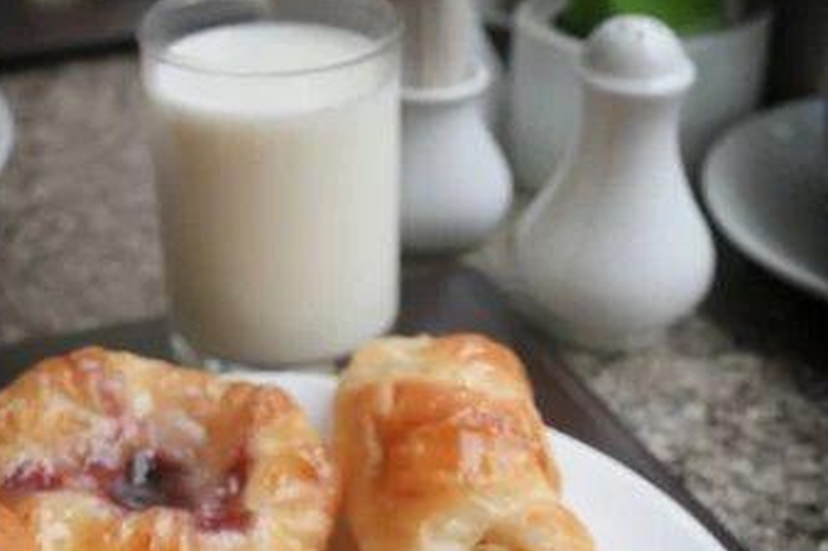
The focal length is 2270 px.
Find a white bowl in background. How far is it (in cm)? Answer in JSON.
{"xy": [559, 86], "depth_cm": 65.5}
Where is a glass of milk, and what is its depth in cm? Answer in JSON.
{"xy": [273, 170], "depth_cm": 55.8}
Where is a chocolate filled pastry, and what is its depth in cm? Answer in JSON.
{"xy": [155, 491], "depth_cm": 50.7}
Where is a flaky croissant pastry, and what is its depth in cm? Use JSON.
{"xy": [466, 508], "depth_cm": 48.4}
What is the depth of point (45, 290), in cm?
66.0
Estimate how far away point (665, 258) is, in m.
0.59
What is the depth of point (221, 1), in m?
0.58
